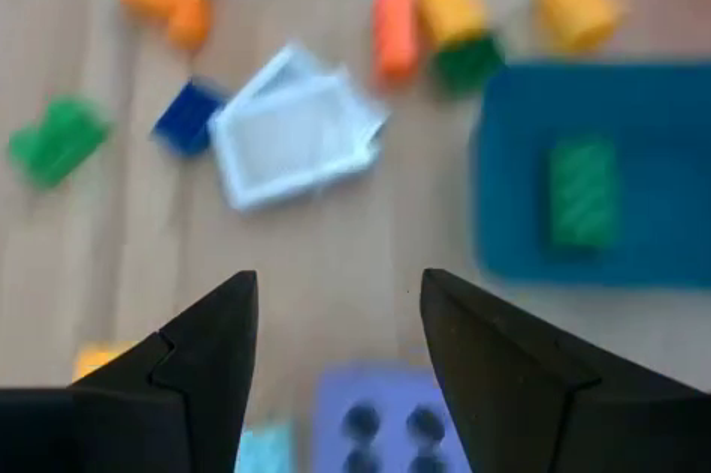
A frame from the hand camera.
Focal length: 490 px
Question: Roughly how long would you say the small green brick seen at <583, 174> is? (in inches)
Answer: 2.8 in

